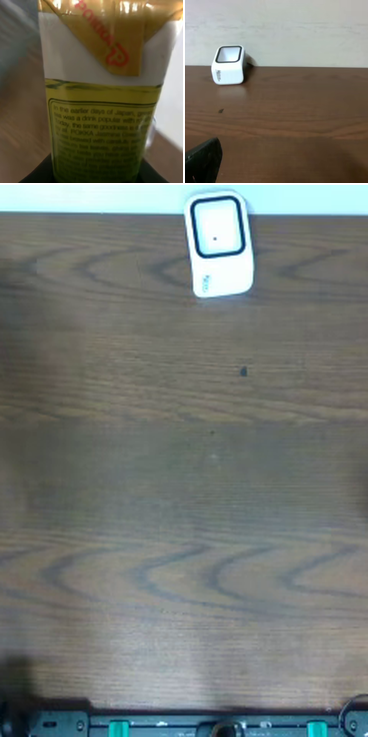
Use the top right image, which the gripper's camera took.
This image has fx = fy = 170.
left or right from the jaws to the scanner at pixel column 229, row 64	left
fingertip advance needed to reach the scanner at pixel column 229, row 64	38 cm
